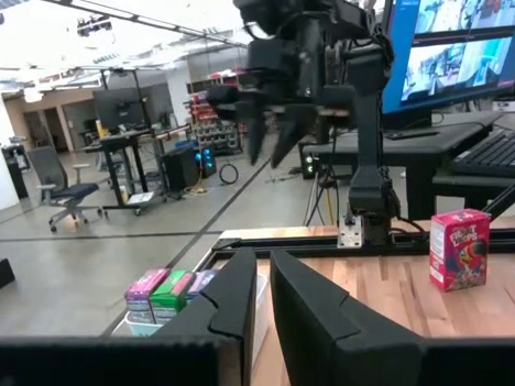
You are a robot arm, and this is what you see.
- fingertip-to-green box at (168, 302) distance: 39.8 cm.
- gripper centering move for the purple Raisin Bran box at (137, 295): Left by 13.8 cm and down by 23.2 cm.
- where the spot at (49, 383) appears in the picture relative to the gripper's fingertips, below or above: Below.
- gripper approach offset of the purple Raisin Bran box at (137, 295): 31.6 cm.
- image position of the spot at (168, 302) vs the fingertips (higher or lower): Lower.
